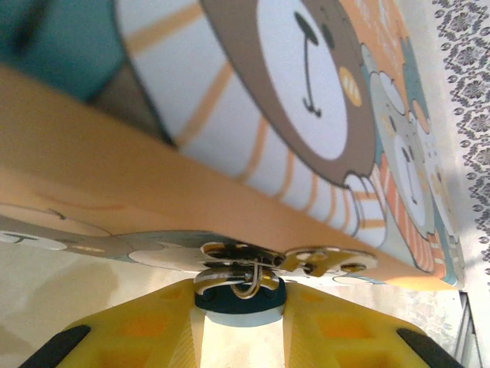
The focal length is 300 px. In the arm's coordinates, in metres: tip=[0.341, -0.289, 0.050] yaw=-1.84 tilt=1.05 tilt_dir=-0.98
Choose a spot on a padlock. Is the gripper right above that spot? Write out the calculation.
Padlock: at (230, 301)
Spot straight below the gripper: (242, 296)
Error right in the picture ≈ -0.012 m
Error up in the picture ≈ 0.000 m
Picture right, in the arm's axes = (cos(yaw), sin(yaw)) = (cos(-1.84), sin(-1.84)) = (-0.266, -0.964)
Picture up, in the arm's axes = (-sin(yaw), cos(yaw)) = (0.964, -0.266)
Move = error right × picture right + error up × picture up = -0.012 × (-0.266, -0.964) + 0.000 × (0.964, -0.266) = (0.003, 0.012) m
New position = tip + move = (0.341, -0.289) + (0.003, 0.012) = (0.344, -0.277) m
Distance to move = √(0.003² + 0.012²) = 0.012 m
Lined up (within 0.02 m)? 0.012 < 0.02, so yes
